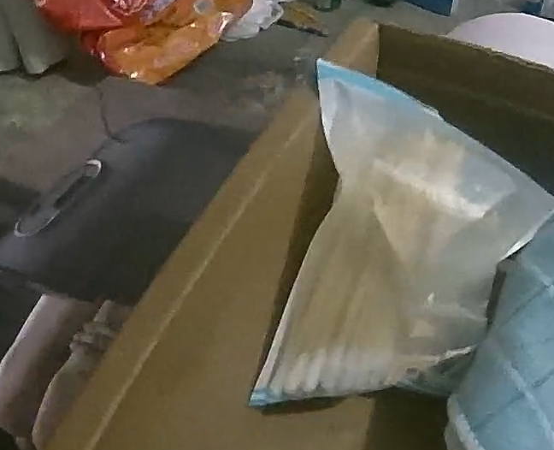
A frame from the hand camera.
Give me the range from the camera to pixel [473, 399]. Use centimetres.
20.4cm.
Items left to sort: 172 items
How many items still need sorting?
172 items
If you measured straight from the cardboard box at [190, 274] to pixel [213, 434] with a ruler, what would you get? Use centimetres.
6.6cm.
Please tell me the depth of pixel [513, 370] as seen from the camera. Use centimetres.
20.1cm.
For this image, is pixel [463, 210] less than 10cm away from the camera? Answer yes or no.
No.
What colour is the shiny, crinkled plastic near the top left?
Mostly orange
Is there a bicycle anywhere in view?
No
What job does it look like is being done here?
Possibly packing or unpacking a box
